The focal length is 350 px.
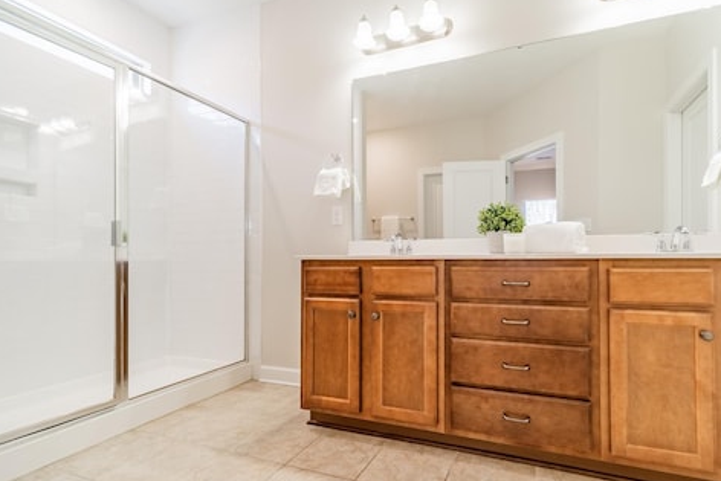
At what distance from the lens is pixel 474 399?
1400 millimetres

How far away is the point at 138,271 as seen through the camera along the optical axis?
2.59 m

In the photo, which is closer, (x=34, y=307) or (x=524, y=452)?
(x=524, y=452)

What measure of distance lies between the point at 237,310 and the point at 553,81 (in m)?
2.55

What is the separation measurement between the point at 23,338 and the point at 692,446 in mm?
3329

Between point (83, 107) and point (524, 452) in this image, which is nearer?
point (524, 452)

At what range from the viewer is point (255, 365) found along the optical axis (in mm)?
2679

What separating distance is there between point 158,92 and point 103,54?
61 centimetres

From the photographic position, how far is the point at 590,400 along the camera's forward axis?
3.88 feet

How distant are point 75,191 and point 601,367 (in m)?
3.03

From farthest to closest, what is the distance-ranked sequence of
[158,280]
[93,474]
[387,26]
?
[158,280] > [387,26] > [93,474]

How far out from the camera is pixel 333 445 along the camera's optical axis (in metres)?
1.63

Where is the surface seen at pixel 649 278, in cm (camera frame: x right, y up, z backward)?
(106, -14, -112)

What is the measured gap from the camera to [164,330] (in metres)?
2.73

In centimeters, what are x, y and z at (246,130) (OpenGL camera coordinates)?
(-80, 81, -280)

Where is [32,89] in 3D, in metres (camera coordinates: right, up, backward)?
(-1.91, 0.89, -2.46)

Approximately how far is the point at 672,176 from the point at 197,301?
308 cm

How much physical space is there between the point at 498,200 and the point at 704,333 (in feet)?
3.45

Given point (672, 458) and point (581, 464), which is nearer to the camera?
point (672, 458)

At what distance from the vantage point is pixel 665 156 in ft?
4.86

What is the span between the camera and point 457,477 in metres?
1.29

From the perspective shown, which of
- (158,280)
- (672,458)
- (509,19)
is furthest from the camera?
(158,280)

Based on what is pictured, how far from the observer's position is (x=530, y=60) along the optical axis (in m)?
1.84
